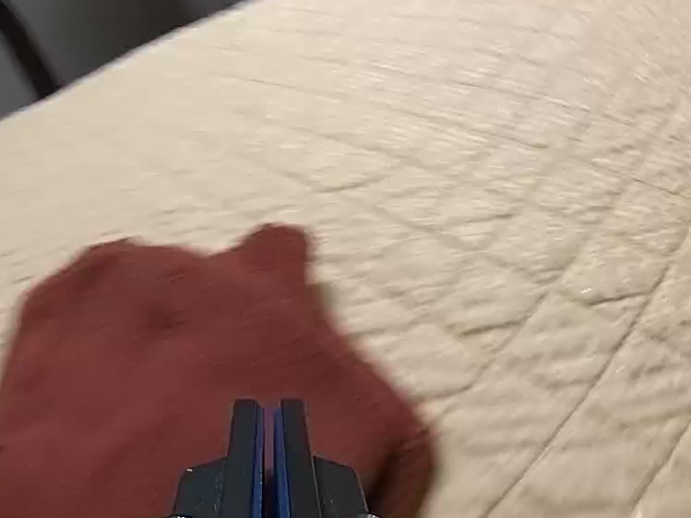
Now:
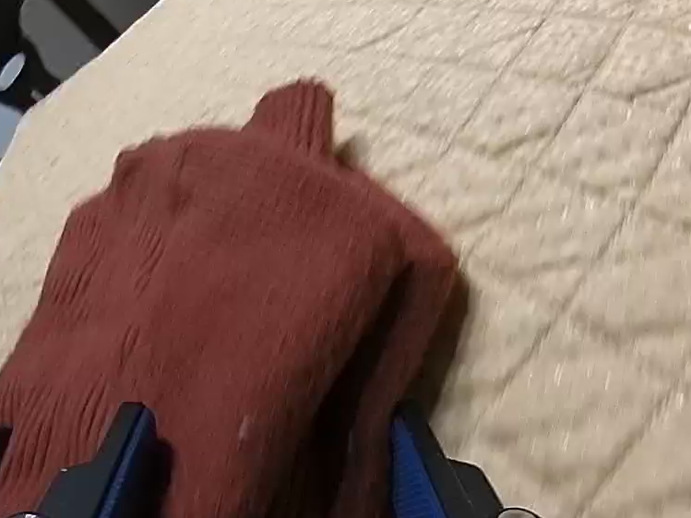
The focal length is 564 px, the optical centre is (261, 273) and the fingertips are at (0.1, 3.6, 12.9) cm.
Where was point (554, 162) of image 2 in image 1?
[516, 354]
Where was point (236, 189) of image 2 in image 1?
[224, 322]
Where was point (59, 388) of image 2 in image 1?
[23, 482]
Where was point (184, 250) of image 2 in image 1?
[170, 372]
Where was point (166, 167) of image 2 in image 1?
[147, 279]
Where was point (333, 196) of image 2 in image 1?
[323, 355]
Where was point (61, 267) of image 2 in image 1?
[23, 352]
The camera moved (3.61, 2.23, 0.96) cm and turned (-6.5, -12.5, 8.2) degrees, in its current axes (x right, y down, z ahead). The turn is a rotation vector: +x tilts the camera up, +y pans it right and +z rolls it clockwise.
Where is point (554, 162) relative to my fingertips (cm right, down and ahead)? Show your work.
Match in image 1: (516, 354)
Lens distortion: significant, but it mostly cancels in the depth
With the camera's turn undone = (516, 354) rotated by (6.5, 12.5, -8.2) degrees = (686, 245)
Disparity in x = 686 − 554 = 132 px
Pixels from centre = 686 − 261 = 425 px
Depth = (focal length × move right − pixels from centre × move ahead) ÷ disparity = (564 × 3.61 − 425 × 0.96) ÷ 132 = (2036.04 − 408) ÷ 132 = 1628.04 ÷ 132 = 12.3 cm
Right of the camera ≈ 7.2 cm
Down from the camera ≈ -2.7 cm
Offset = (right, down, depth) − fingertips = (7.2, -2.7, 12.3) − (0.1, 3.6, 12.9) = (7.1, -6.3, -0.6) cm
Between the fingers? no
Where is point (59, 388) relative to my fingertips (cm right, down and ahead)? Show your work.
Match in image 1: (23, 482)
Lens distortion: significant, but it mostly cancels in the depth
With the camera's turn undone = (23, 482) rotated by (6.5, 12.5, -8.2) degrees = (187, 422)
Disparity in x = 187 − 59 = 128 px
Pixels from centre = 187 − 261 = -74 px
Depth = (focal length × move right − pixels from centre × move ahead) ÷ disparity = (564 × 3.61 − (-74) × 0.96) ÷ 128 = (2036.04 − (-71.04)) ÷ 128 = 2107.08 ÷ 128 = 16.5 cm
Right of the camera ≈ -6.3 cm
Down from the camera ≈ 3.6 cm
Offset = (right, down, depth) − fingertips = (-6.3, 3.6, 16.5) − (0.1, 3.6, 12.9) = (-6.4, 0.0, 3.6) cm
Between the fingers? no
